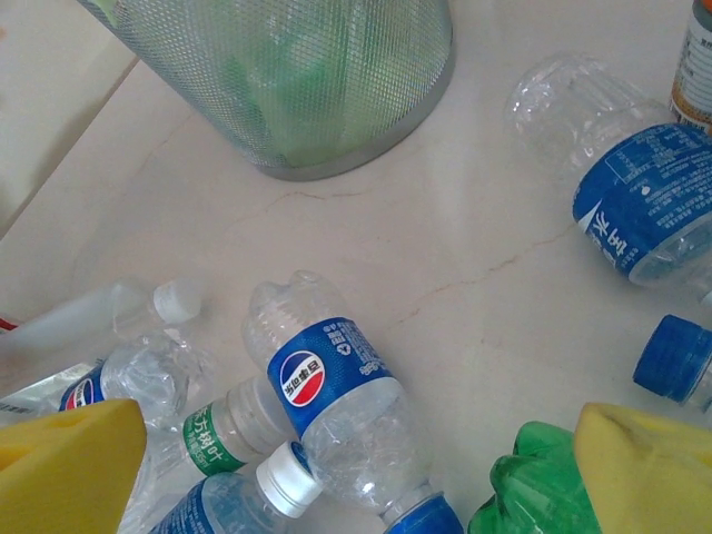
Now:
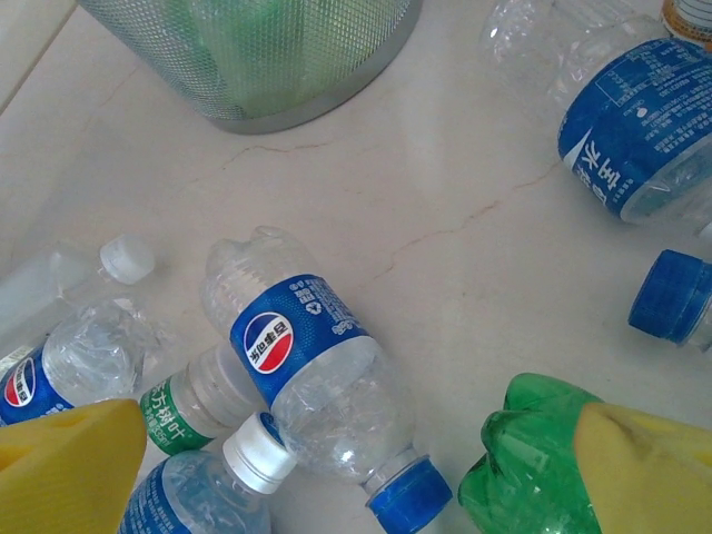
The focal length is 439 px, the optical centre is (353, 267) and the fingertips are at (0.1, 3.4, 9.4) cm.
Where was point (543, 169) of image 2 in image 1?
[559, 229]
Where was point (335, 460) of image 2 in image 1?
[357, 490]
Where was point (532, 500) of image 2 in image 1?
out of view
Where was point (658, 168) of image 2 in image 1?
[660, 241]
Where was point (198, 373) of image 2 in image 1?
[237, 401]
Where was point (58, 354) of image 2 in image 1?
[115, 377]
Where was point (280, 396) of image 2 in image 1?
[311, 428]
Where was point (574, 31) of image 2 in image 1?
[587, 112]
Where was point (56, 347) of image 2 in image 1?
[114, 371]
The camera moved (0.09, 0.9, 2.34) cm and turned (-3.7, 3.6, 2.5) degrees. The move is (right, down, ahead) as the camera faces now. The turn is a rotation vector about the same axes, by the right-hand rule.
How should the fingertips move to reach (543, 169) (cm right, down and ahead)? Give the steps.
Same point in image 1: (559, 229)
Lens distortion: small
With the camera's turn undone = (559, 229) rotated by (3.7, -3.6, -2.5) degrees = (525, 193)
Parallax in y = 193 - 169 = 24 px
Pixels from centre = 193 - 267 = -74 px
Depth = (focal length * move down - pixels from centre * move ahead) / parallax = (439 * 0.9 - (-74) * 2.34) / 24 = (395.1 - (-173.16)) / 24 = 568.26 / 24 = 23.7 cm
Right of the camera = (x - centre x) * depth / focal length = (543 - 353) * 23.7 / 439 = 10.3 cm
Down from the camera = (y - centre y) * depth / focal length = (169 - 267) * 23.7 / 439 = -5.3 cm
Offset = (right, down, depth) - fingertips = (10.3, -5.3, 23.7) - (0.1, 3.4, 9.4) = (10.2, -8.7, 14.3) cm
Between the fingers? no
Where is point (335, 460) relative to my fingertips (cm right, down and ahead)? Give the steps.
Same point in image 1: (357, 490)
Lens distortion: small
With the camera's turn undone = (357, 490) rotated by (3.7, -3.6, -2.5) degrees = (339, 456)
Parallax in x = 339 - 335 = 4 px, too small to triangulate
Depth ≈ 17.0 cm
Right of the camera = (x - centre x) * depth / focal length = (335 - 353) * 17.0 / 439 = -0.7 cm
Down from the camera = (y - centre y) * depth / focal length = (460 - 267) * 17.0 / 439 = 7.5 cm
Offset = (right, down, depth) - fingertips = (-0.7, 7.5, 17.0) - (0.1, 3.4, 9.4) = (-0.8, 4.1, 7.6) cm
Between the fingers? no
